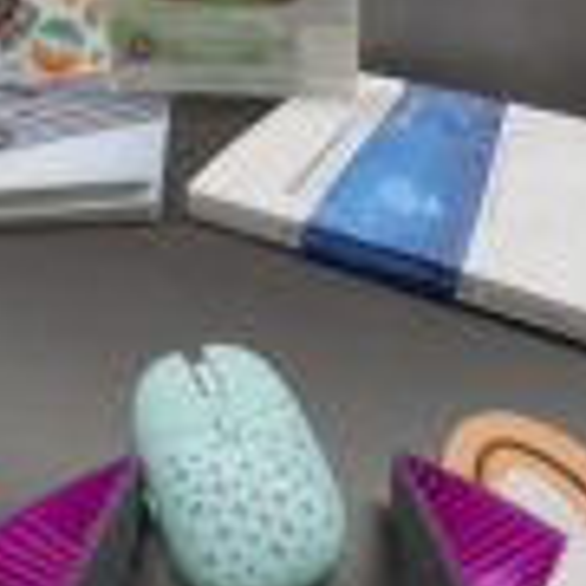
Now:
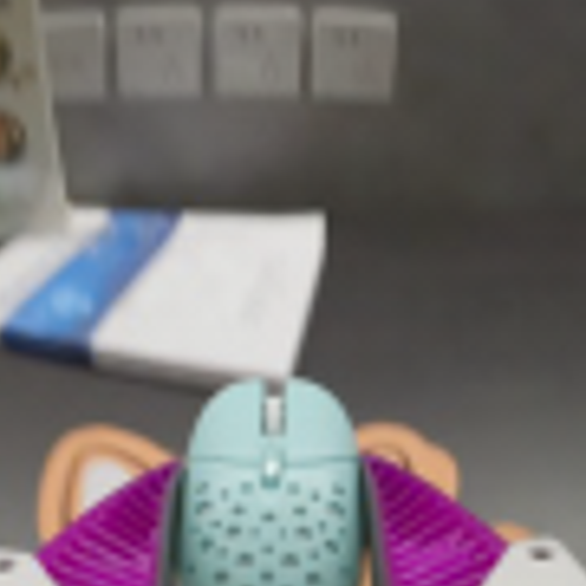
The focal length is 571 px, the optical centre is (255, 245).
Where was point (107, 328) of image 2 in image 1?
[471, 245]
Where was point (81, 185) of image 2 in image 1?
[368, 43]
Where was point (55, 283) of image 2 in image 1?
[369, 169]
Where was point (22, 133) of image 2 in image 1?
out of view
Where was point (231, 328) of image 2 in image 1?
out of view
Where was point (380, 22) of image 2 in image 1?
out of view
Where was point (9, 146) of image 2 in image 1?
out of view
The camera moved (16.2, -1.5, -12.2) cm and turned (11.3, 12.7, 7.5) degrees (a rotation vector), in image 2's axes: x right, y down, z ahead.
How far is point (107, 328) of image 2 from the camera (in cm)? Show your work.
In image 1: (471, 245)
Lens distortion: too large to triangulate
Estimated depth ≈ 40.8 cm
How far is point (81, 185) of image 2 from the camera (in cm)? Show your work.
In image 1: (368, 43)
Lens distortion: too large to triangulate
Estimated depth ≈ 63.3 cm
